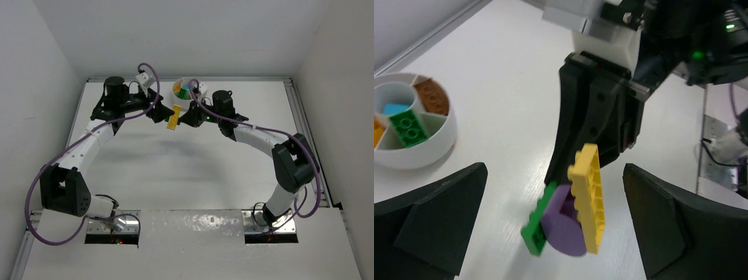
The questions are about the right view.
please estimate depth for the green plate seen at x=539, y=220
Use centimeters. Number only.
19.9
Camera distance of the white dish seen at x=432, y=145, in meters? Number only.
0.349
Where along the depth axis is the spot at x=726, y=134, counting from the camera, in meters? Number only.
0.531
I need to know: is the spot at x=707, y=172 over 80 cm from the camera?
nope
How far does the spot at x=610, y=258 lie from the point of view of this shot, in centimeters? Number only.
39.7
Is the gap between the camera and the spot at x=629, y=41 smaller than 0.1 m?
nope
